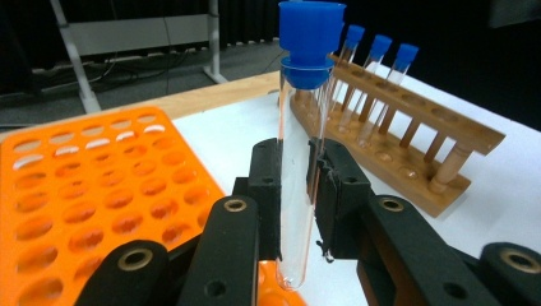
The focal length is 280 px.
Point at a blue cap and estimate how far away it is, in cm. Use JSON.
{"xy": [310, 19], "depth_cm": 5.7}
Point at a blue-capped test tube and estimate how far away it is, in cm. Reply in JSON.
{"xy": [382, 41], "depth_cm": 26.4}
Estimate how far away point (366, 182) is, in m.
0.07
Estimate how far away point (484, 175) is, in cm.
31.8
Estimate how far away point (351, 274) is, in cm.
20.9
